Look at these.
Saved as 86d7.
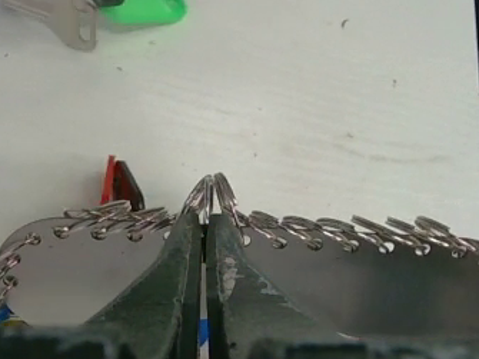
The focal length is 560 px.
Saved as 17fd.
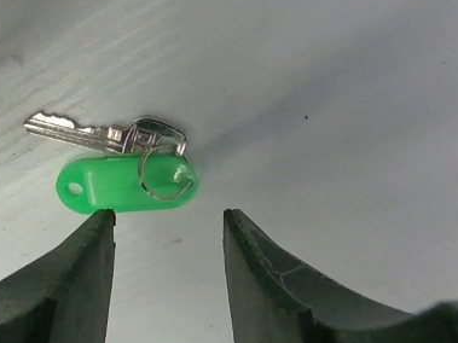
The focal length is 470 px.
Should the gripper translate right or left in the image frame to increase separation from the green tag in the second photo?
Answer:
right
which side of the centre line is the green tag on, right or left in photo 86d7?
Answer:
left
